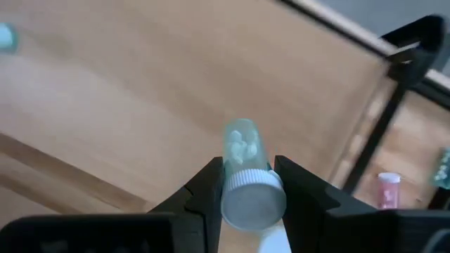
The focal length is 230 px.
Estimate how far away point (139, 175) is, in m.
0.190
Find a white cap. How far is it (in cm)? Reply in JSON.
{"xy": [254, 196], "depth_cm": 8.1}
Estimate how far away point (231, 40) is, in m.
0.188
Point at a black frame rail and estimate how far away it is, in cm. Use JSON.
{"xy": [420, 36], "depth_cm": 32.6}
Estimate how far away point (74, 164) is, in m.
0.189
